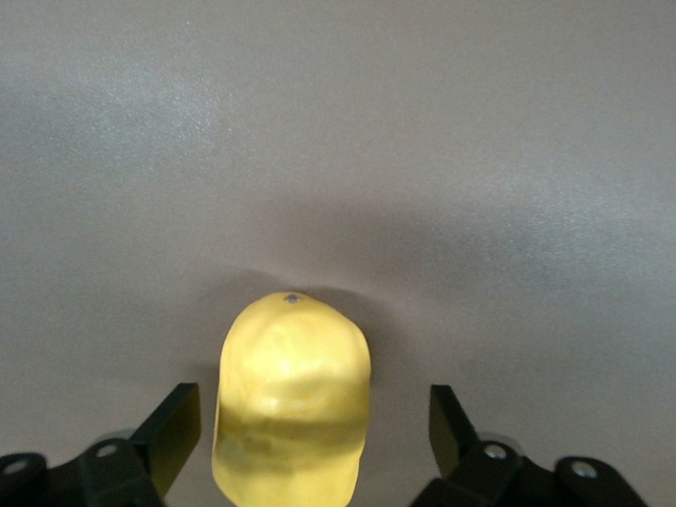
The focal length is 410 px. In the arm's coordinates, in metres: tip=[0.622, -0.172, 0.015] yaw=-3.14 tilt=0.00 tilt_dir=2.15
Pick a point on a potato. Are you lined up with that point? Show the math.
Potato: pixel (293, 401)
Where the gripper would land: (315, 412)
Error right in the image: about -0.004 m
Error up in the image: about 0.021 m
Image right, in the arm's axes = (cos(yaw), sin(yaw)) = (cos(-3.14), sin(-3.14)) = (-1.000, -0.002)
Image up, in the arm's axes = (-sin(yaw), cos(yaw)) = (0.002, -1.000)
Move = error right * image right + error up * image up = -0.004 * (-1.000, -0.002) + 0.021 * (0.002, -1.000) = (0.004, -0.021) m
Goal = tip + move = (0.622, -0.172) + (0.004, -0.021) = (0.626, -0.193) m
Distance to move = sqrt(0.004^2 + (-0.021)^2) = 0.021 m
Lined up (within 0.02 m)? 0.021 >= 0.02, so no
